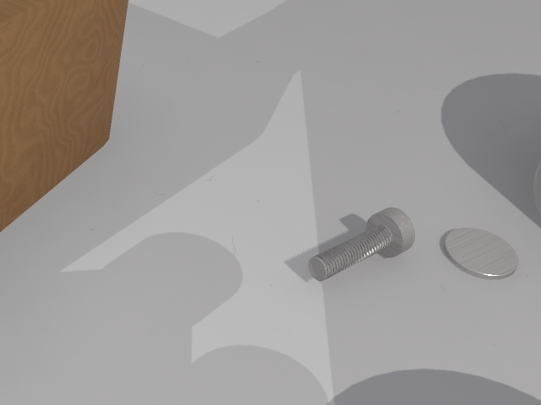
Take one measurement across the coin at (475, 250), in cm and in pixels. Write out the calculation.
Physical span: about 2.5 cm
Edges: (446, 239), (515, 267)
Apparent span = sqrt((515 - 446)^2 + (267 - 239)^2) = 74 px
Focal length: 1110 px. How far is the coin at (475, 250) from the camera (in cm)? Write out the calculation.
Depth = focal length * physical span / apparent span = 1110 * 2.5 / 74 = 37.5 cm
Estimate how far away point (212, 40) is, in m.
0.457
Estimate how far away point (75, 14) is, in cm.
32.1
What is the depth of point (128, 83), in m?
0.416
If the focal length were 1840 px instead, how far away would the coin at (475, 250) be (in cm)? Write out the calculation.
Depth = focal length * physical span / apparent span = 1840 * 2.5 / 74 = 62.2 cm
